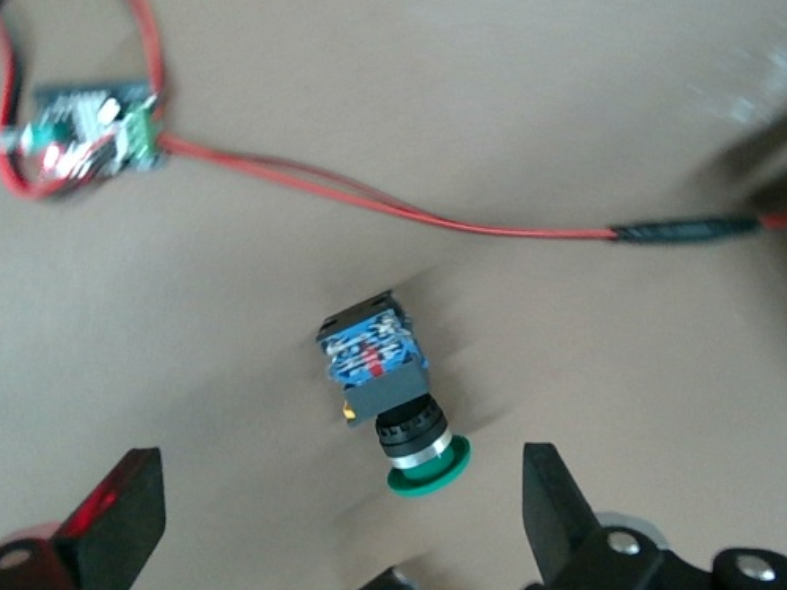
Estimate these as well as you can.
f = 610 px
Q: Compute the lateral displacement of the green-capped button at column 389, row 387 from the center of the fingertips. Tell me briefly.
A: Close to 1.2 centimeters right.
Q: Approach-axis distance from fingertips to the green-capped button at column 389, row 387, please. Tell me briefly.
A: Still 7.8 centimeters.
